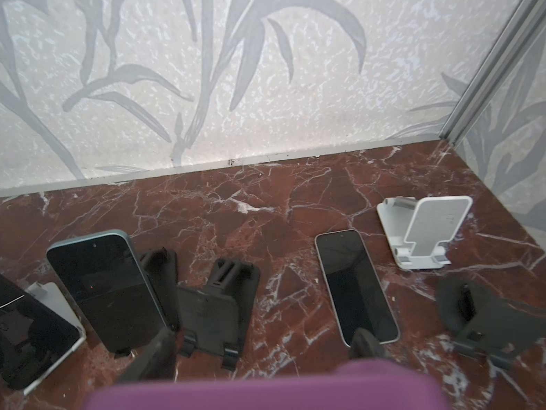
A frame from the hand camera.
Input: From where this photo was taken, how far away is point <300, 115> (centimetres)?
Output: 46.6
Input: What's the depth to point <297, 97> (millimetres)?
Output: 438
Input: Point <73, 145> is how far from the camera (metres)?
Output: 0.426
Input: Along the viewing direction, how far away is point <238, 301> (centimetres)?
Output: 31.3
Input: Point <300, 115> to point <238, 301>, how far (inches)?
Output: 13.4
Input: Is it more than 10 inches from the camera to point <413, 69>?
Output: Yes
